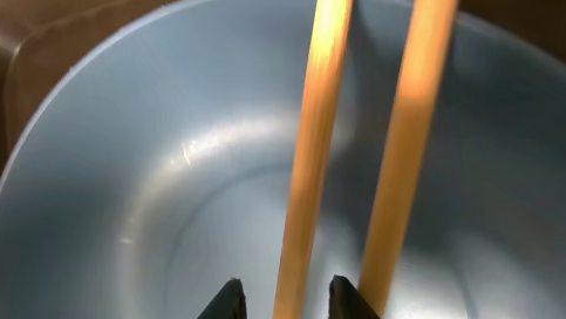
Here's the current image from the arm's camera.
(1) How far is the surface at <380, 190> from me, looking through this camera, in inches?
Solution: The estimated depth of the surface at <380, 190> from the camera is 3.4 in.
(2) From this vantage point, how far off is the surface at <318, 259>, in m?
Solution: From where the picture was taken, the surface at <318, 259> is about 0.132 m away.
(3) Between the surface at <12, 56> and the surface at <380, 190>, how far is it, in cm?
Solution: Measured in 3D, the distance from the surface at <380, 190> to the surface at <12, 56> is 19.9 cm.
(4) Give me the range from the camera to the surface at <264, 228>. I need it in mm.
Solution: The distance between the lens and the surface at <264, 228> is 139 mm.
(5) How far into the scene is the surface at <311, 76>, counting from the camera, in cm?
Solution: Measured from the camera, the surface at <311, 76> is 8.6 cm away.
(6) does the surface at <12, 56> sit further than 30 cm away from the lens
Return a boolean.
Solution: False
